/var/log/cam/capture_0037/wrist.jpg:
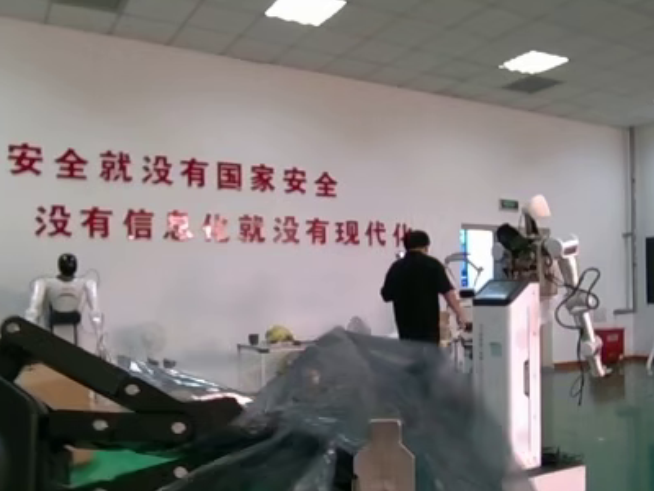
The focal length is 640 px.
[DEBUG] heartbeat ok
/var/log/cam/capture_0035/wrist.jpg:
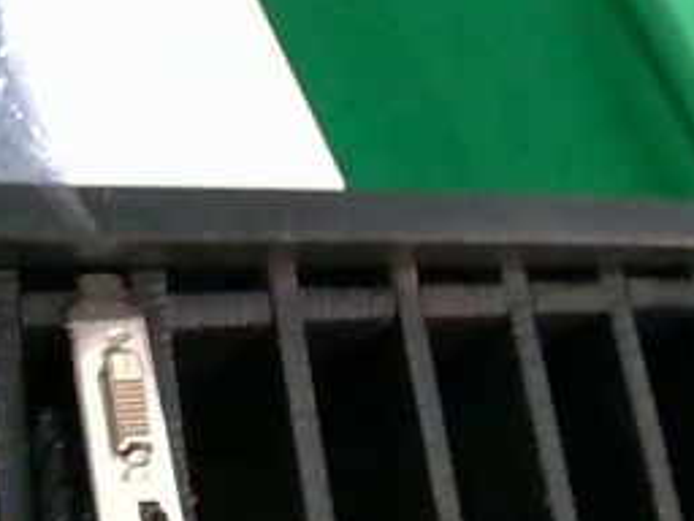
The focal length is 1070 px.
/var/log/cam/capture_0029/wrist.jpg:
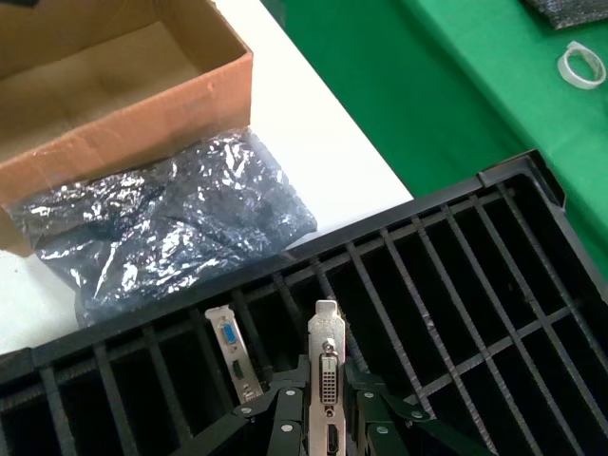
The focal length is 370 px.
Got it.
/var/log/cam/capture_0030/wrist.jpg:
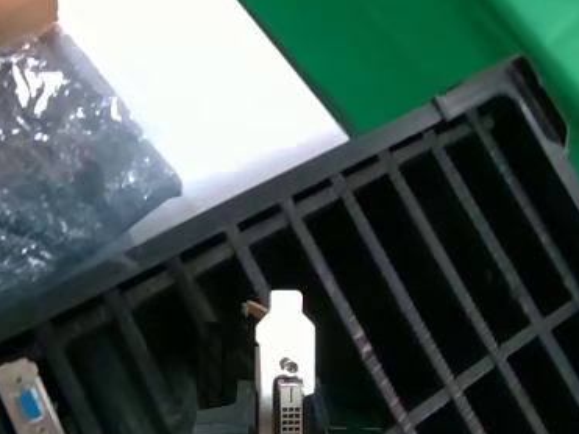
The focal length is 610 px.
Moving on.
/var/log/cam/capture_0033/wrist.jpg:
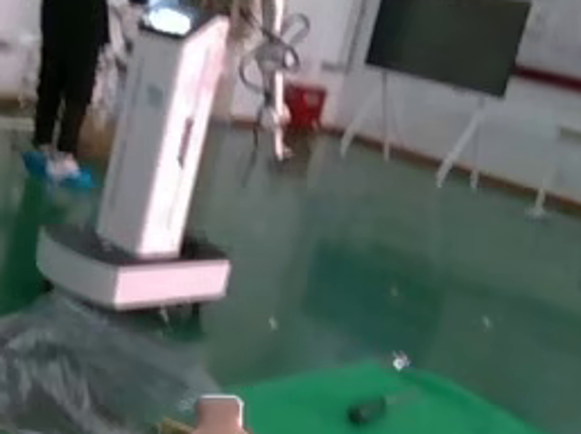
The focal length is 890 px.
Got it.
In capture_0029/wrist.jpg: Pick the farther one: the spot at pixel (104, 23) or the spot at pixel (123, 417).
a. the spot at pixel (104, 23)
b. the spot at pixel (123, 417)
a

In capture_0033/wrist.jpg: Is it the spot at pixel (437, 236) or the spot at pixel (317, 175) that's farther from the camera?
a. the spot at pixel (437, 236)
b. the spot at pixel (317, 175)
b

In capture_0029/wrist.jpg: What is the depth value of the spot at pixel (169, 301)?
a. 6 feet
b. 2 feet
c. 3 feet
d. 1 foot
d

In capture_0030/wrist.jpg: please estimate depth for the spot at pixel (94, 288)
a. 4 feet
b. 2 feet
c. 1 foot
c

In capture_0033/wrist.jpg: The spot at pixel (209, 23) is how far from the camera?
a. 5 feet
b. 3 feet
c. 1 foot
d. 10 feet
d

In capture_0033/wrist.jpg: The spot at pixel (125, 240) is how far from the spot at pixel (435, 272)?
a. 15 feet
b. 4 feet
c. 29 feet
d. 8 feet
d

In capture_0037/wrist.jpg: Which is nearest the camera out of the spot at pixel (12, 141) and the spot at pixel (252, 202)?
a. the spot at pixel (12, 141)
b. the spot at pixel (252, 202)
a

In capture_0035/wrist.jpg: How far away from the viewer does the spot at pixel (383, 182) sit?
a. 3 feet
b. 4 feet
a

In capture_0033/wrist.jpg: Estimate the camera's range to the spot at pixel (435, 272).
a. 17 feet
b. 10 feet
a

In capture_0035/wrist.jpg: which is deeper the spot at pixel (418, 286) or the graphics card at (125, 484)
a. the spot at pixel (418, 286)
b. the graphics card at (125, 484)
a

